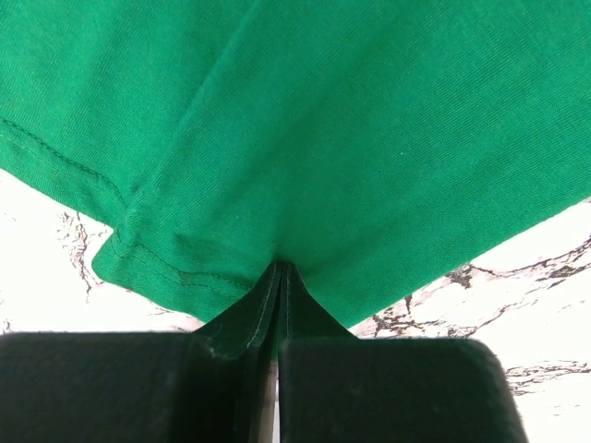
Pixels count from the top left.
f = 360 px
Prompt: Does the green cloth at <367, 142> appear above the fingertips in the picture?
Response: yes

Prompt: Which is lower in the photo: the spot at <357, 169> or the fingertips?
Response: the fingertips

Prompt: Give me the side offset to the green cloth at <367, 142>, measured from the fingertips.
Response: right: 0.027 metres

